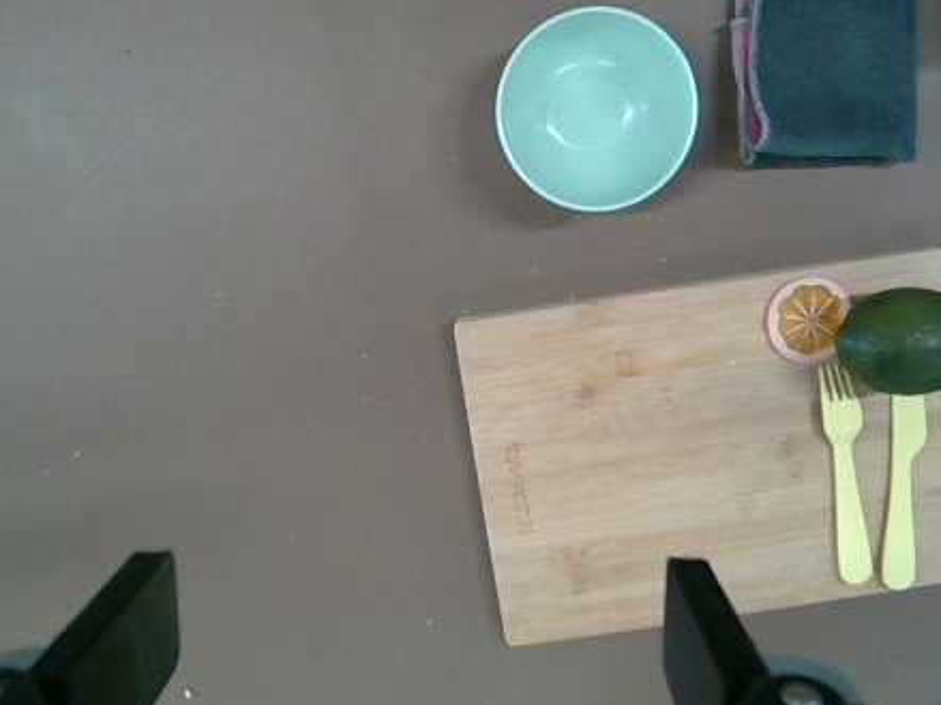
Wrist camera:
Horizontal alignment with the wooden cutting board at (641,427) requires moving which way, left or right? right
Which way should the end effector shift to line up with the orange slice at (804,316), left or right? right
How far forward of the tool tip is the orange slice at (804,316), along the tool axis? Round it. about 38 cm
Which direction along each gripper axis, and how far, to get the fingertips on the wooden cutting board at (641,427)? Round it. 12 cm right, 9 cm down and 39 cm forward
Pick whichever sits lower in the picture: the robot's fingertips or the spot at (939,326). the robot's fingertips
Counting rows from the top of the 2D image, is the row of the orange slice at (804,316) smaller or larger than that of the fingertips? smaller
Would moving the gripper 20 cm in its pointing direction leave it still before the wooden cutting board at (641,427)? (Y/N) Y
